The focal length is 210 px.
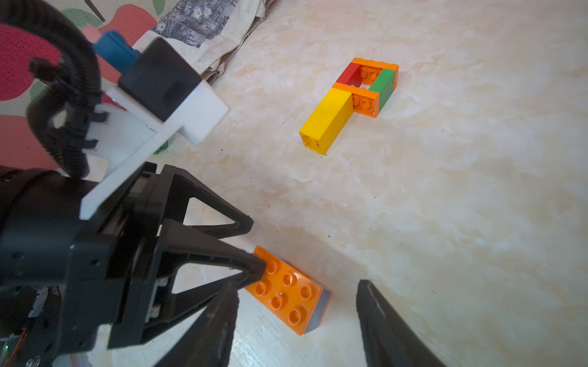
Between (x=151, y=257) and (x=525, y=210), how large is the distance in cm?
28.9

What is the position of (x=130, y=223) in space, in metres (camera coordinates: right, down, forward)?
(-0.089, 0.023, 0.110)

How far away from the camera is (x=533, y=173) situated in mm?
191

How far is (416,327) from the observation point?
0.167 m

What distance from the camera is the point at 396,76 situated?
0.269 meters

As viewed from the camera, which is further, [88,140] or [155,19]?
[155,19]

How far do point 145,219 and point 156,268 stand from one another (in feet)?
0.084

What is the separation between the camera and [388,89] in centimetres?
26.7

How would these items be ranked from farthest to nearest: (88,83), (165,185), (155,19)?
(155,19) > (165,185) > (88,83)

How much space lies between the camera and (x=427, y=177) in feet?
0.717

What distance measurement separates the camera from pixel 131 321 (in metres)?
0.103

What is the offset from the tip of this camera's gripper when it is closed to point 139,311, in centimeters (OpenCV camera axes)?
(-7.9, 1.2, 0.8)

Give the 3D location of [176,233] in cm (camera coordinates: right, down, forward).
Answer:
(-6.6, 2.9, 11.4)

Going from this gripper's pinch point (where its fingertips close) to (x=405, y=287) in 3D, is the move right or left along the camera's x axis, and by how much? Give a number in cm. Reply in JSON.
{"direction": "right", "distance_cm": 9.7}

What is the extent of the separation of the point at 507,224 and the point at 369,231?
0.115 metres

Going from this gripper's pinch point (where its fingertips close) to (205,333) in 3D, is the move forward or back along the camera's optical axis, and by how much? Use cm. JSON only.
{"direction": "back", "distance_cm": 2.7}

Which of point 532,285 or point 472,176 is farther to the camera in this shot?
point 472,176

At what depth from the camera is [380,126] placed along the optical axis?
0.265 meters

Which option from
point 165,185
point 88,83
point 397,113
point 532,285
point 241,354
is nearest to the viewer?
point 88,83

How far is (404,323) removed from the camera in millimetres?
72

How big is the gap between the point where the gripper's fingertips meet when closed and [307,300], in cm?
5.9

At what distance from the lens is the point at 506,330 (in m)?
0.152

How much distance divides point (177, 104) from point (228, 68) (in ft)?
1.307

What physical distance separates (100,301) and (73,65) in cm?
9.2

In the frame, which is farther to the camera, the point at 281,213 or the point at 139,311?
the point at 281,213

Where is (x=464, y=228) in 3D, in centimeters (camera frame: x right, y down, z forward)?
(15.5, 4.4, 18.8)

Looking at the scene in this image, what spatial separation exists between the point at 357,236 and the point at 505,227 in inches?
4.89
